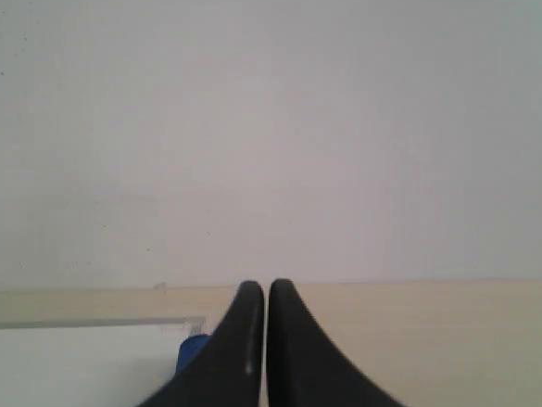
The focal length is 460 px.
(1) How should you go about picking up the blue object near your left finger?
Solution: Open your fingers, line them up on either side of it, and close them gently.
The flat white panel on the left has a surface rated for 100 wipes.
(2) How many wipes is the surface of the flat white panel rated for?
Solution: 100 wipes
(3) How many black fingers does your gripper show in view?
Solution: There are two black fingers.
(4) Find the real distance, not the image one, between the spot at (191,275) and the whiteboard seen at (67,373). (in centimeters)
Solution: 23.2
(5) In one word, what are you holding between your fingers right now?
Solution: Nothing
